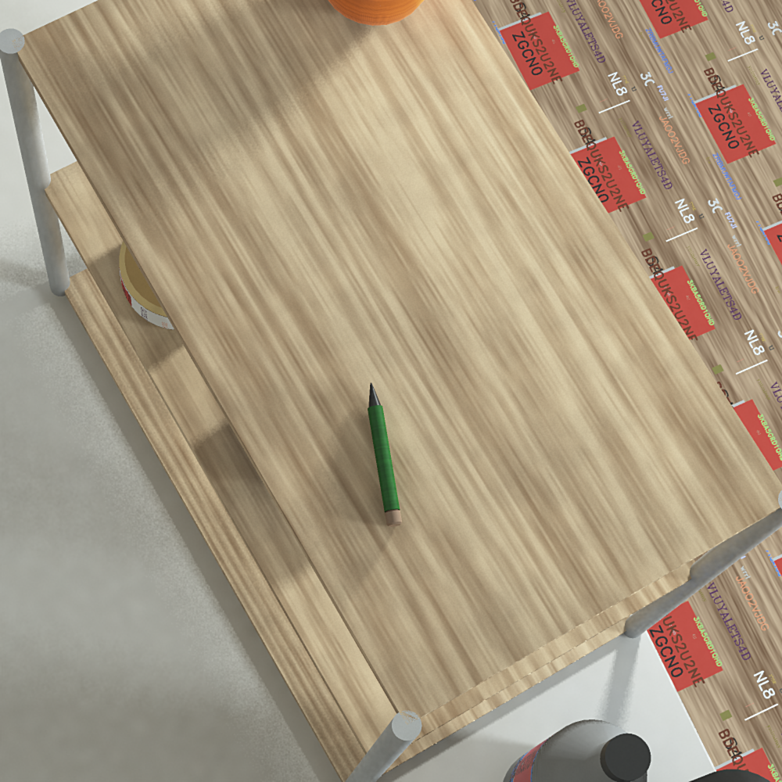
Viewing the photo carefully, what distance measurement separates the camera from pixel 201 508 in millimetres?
1575

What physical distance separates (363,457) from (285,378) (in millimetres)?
66

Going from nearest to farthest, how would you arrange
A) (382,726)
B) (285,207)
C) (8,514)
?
(285,207) → (382,726) → (8,514)

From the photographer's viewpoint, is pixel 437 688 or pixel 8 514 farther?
pixel 8 514

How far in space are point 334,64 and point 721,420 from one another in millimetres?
323

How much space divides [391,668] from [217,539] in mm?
480

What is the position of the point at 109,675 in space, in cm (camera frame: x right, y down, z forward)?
(-22.2, 22.4, 154.2)

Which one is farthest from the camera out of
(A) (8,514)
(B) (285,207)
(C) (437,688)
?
(A) (8,514)

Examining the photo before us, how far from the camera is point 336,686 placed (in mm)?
1325

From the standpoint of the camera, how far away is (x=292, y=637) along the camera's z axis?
155.3cm

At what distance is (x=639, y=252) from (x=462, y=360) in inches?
56.48

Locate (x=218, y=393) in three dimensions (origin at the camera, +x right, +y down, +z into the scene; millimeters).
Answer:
(-101, 2, 1148)

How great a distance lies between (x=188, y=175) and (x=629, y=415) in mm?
302

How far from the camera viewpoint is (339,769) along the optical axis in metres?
1.527

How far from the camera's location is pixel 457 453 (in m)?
1.151

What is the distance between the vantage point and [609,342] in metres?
1.180

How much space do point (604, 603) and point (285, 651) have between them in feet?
1.545

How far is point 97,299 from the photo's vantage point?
161.7 cm

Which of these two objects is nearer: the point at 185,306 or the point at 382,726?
the point at 185,306

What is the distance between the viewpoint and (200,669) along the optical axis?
1.550 m

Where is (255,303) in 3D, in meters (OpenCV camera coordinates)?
(-0.081, -0.052, 1.166)

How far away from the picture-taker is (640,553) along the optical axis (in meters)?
1.144
